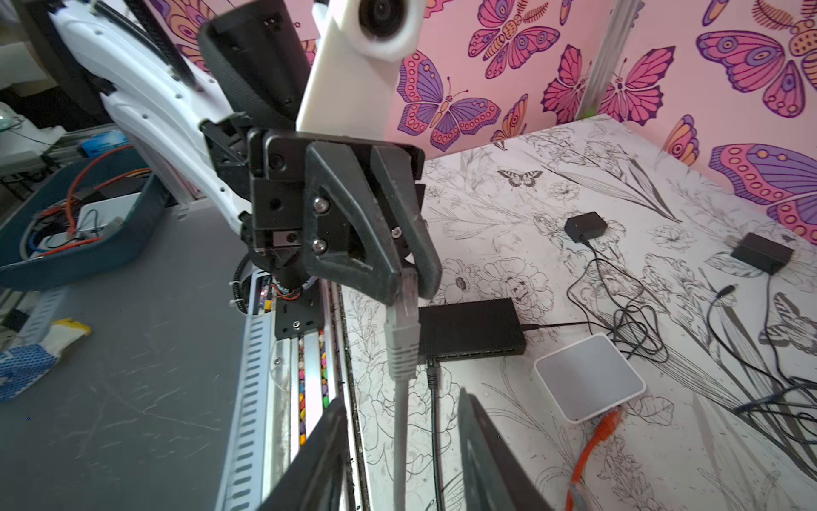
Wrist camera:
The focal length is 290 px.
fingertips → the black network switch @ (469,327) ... 30.2 centimetres
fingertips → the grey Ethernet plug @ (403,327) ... 2.8 centimetres
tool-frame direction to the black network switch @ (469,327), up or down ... down
